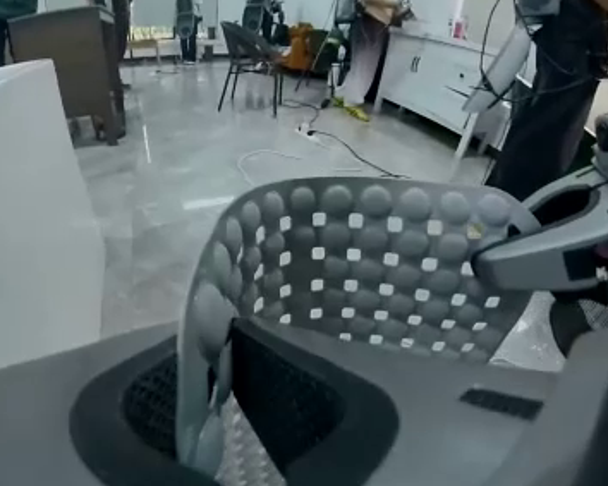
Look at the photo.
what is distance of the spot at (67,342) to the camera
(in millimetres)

Seen from the camera, the spot at (67,342) lies at a depth of 327 mm.

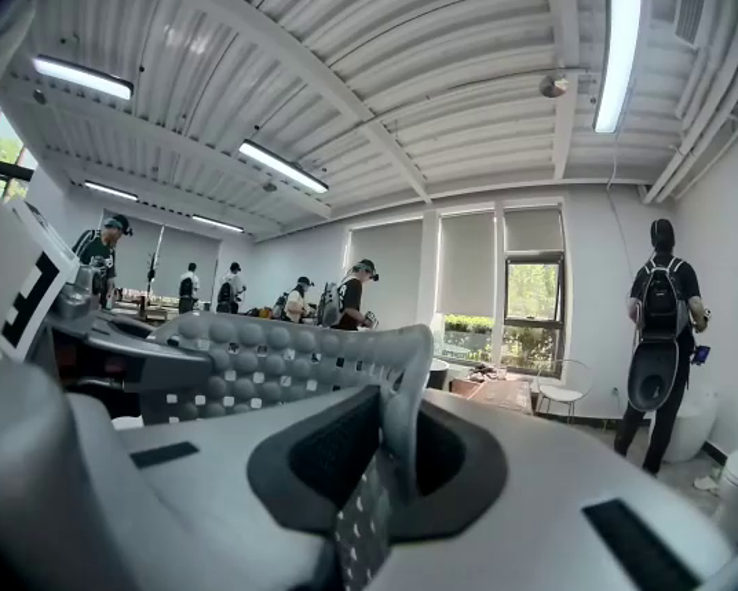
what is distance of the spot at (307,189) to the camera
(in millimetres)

Seen from the camera, the spot at (307,189) lies at a depth of 3050 mm.

